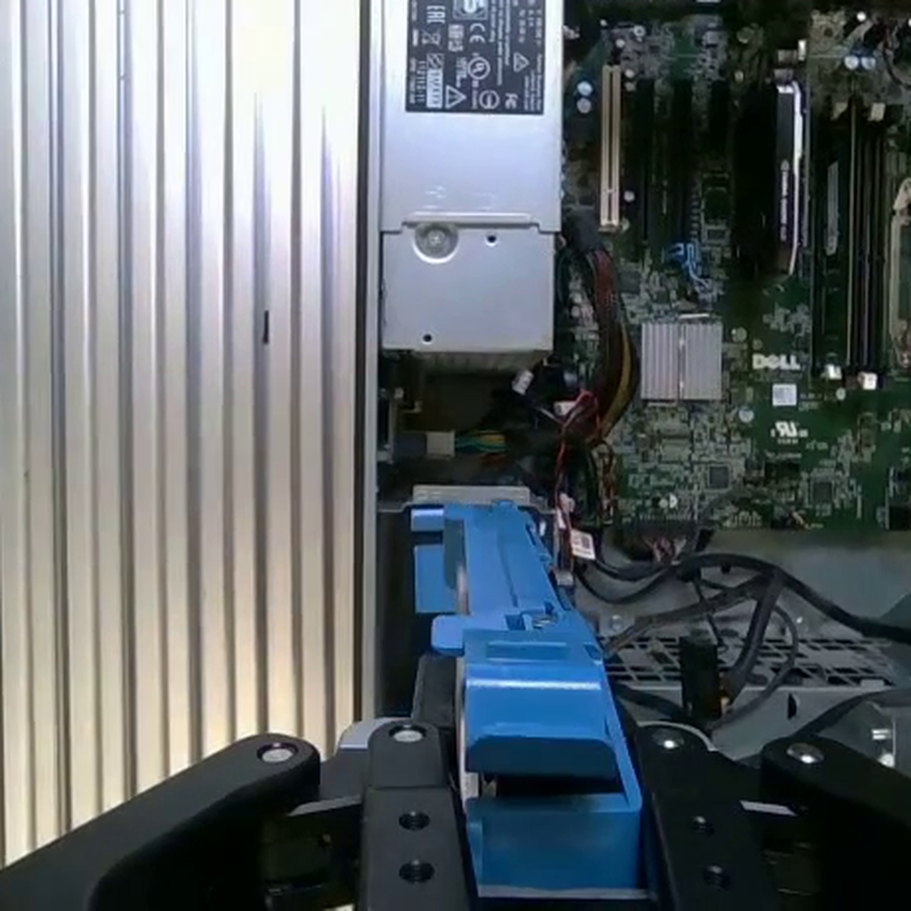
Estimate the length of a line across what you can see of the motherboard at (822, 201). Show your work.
Actual size ~ 29.0 cm
Edges: (822, 10), (822, 526)
Size in pixels = 526 - 10 = 516 px
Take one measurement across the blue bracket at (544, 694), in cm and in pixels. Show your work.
Actual size ~ 2.1 cm
Edges: (460, 713), (607, 681)
Size in pixels = sqrt((607 - 460)**2 + (713 - 681)**2) = 150 px
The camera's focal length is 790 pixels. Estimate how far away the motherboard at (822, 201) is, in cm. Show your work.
Depth = focal length * actual size / size in pixels = 790 * 29.0 / 516 = 44.4 cm
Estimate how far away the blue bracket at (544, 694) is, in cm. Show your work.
Depth = focal length * actual size / size in pixels = 790 * 2.1 / 150 = 11.1 cm
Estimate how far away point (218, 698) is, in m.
0.477
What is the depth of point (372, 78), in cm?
28.9
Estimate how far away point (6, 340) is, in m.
0.483
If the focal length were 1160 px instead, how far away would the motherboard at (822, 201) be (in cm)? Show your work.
Depth = focal length * actual size / size in pixels = 1160 * 29.0 / 516 = 65.2 cm
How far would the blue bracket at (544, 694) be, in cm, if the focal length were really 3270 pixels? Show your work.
Depth = focal length * actual size / size in pixels = 3270 * 2.1 / 150 = 45.8 cm
